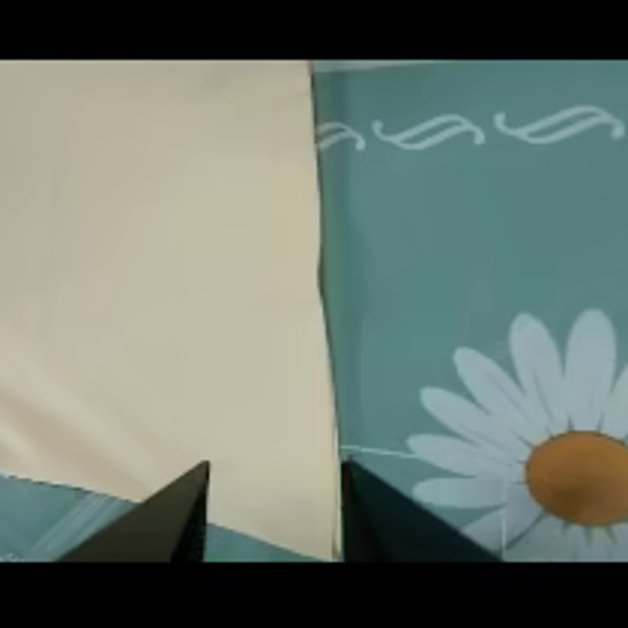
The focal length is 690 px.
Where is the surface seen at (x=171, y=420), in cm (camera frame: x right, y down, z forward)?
(-6.1, 4.5, 28.8)

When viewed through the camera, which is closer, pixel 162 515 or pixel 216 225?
pixel 162 515

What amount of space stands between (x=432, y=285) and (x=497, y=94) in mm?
60

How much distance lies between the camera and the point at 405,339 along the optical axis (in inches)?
9.29

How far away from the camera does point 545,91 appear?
191 millimetres

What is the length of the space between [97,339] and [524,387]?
6.69 inches

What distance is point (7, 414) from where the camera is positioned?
327mm

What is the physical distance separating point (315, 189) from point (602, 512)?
145 millimetres

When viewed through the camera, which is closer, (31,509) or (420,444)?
(420,444)

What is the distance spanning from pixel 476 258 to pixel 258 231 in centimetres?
7.4

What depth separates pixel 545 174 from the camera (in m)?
0.200

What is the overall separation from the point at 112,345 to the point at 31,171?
0.075m

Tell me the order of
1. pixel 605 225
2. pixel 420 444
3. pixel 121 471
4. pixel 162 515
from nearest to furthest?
pixel 162 515 → pixel 605 225 → pixel 420 444 → pixel 121 471

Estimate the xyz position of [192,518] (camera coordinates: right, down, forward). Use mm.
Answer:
(-29, 50, 163)

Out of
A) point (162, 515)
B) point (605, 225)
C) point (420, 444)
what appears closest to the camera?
point (162, 515)

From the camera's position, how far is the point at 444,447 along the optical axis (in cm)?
24.8

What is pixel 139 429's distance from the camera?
0.298 meters

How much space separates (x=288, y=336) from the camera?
0.251 meters

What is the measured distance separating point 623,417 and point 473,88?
11.0 centimetres

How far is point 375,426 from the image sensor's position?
0.836ft

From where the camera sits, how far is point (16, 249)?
0.279m

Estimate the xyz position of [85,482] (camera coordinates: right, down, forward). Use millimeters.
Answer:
(-114, 84, 331)

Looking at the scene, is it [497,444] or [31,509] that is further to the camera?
[31,509]
